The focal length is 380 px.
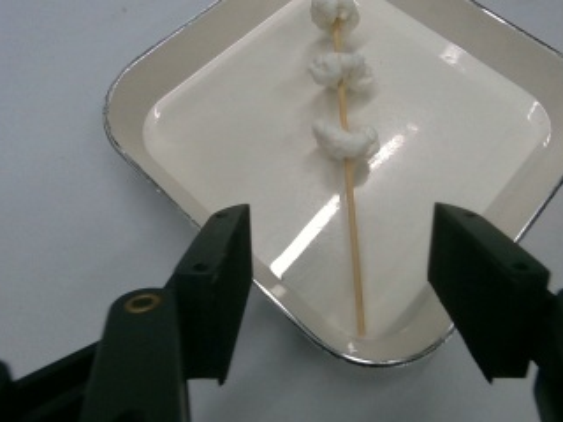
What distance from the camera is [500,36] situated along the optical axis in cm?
15.9

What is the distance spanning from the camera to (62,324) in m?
0.134

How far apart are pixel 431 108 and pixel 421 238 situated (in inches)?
2.34

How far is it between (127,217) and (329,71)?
3.85 inches

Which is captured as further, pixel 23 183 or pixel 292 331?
pixel 23 183

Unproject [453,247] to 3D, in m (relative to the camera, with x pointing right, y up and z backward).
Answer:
(0.039, -0.008, -0.085)

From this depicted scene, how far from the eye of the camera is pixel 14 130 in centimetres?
16.4

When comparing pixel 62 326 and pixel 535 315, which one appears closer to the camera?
pixel 535 315

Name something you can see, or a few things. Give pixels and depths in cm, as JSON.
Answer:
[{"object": "skewer", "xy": [354, 238], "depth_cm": 14.1}]

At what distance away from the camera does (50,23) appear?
0.187m

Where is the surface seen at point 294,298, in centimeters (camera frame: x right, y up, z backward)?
(0.5, -2.9, -12.8)

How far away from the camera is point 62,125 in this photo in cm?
16.5

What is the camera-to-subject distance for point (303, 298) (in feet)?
0.436

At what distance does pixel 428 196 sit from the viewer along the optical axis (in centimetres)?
14.6

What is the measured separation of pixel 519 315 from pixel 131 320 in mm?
66

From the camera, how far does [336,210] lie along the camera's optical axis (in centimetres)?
14.5

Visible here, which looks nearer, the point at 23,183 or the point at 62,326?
the point at 62,326
